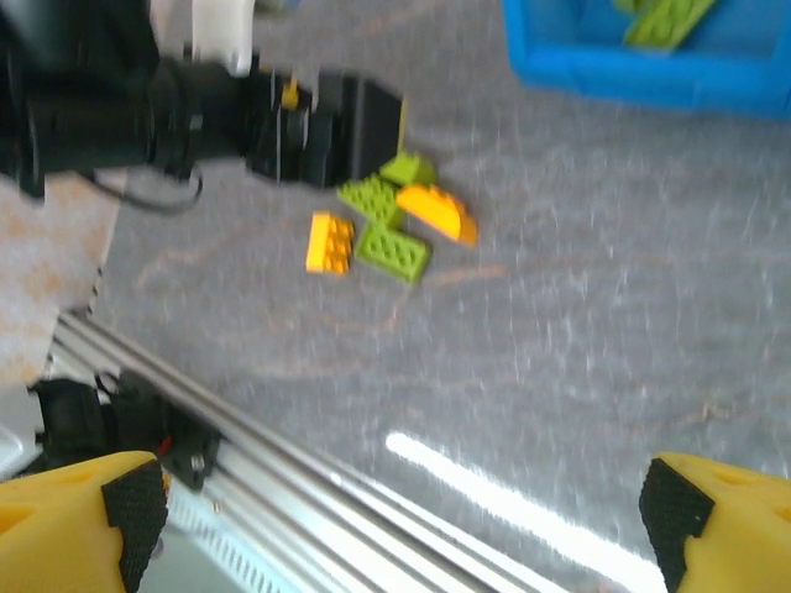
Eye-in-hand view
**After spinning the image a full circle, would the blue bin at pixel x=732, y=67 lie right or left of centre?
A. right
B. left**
A

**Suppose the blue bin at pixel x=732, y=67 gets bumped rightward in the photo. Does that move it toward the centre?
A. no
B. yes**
A

